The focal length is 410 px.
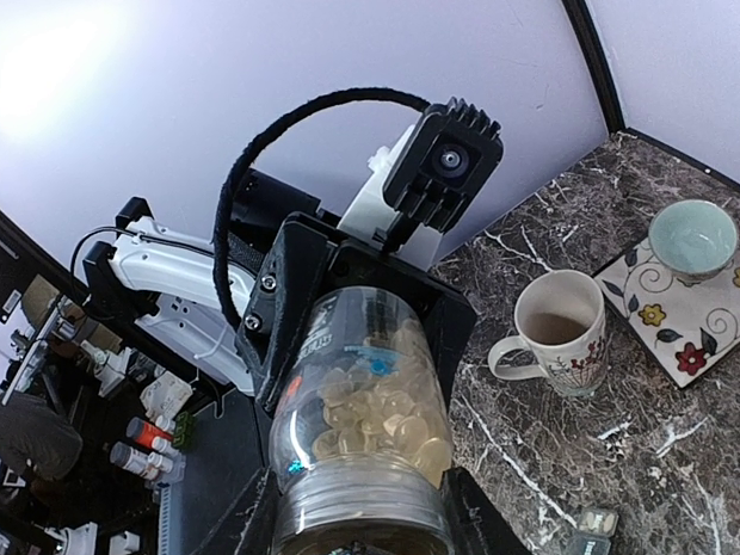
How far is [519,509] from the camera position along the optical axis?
15.13 inches

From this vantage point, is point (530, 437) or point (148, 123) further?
point (148, 123)

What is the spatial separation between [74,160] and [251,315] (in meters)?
0.575

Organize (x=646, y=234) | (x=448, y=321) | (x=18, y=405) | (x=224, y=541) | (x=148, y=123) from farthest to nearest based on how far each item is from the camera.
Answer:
(x=18, y=405) > (x=148, y=123) > (x=646, y=234) > (x=448, y=321) > (x=224, y=541)

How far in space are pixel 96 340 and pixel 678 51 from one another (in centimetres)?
164.5

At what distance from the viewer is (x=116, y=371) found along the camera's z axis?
1.140m

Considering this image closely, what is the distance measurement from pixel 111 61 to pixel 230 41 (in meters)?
0.183

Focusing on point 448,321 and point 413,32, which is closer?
point 448,321

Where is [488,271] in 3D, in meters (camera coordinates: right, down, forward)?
(0.192, -0.010, 0.642)

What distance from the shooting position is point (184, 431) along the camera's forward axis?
2.617 feet

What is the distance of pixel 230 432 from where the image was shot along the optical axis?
73.3 centimetres

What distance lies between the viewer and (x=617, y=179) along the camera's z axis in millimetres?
593

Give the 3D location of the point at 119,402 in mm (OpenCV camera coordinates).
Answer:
(-801, 403, 1102)

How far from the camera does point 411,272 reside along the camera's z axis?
0.613ft

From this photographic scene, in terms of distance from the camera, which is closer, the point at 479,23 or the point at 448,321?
the point at 448,321

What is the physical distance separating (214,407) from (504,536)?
0.867 metres

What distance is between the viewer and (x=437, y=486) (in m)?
0.086

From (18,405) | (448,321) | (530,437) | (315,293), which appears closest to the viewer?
(315,293)

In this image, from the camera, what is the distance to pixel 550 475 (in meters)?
0.390

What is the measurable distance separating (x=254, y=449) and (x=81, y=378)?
356.9cm

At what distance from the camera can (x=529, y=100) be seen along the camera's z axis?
648 mm

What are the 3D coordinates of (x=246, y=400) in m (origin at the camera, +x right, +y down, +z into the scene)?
(-0.247, 0.247, 0.771)

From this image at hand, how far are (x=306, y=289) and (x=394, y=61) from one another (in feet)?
1.772
